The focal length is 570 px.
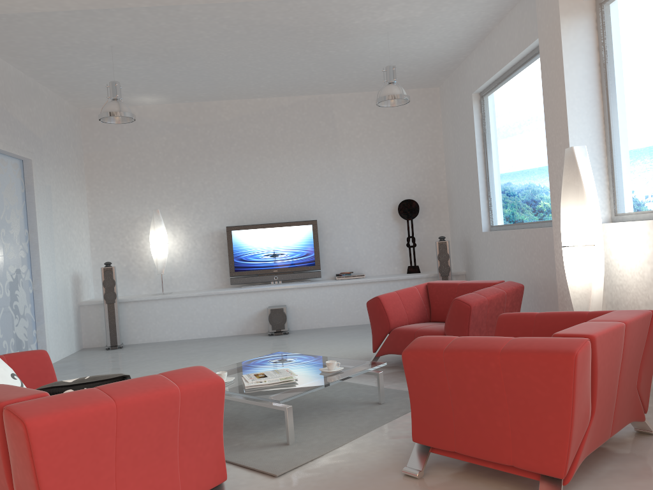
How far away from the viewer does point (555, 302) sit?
5451mm

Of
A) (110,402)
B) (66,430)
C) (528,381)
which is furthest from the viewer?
(528,381)

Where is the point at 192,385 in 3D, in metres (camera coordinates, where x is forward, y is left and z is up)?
(2.48, 0.59, -0.62)

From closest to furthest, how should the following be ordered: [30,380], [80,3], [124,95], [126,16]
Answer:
[30,380]
[80,3]
[126,16]
[124,95]

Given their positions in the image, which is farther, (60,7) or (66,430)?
(60,7)

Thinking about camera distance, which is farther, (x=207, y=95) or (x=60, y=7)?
(x=207, y=95)

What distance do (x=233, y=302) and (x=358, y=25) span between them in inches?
162

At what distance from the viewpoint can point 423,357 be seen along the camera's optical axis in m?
2.84

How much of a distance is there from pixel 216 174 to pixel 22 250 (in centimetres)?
300

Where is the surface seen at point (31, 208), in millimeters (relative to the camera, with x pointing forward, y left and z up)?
(6732, 3511, 429)

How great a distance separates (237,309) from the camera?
805 cm

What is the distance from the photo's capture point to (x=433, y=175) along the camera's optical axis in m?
8.84

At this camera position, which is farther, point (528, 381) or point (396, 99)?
point (396, 99)

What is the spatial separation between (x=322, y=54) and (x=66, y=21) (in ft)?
9.39

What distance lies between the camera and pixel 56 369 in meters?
6.53

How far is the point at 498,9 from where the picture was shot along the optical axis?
589 cm

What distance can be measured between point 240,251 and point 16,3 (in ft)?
14.9

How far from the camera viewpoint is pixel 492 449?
263 cm

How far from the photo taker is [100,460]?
84.4 inches

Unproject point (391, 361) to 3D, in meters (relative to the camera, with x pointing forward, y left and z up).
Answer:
(5.58, -0.64, -1.15)

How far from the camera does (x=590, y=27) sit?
4.56m

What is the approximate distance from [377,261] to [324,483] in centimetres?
605

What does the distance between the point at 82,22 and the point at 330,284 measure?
449 centimetres
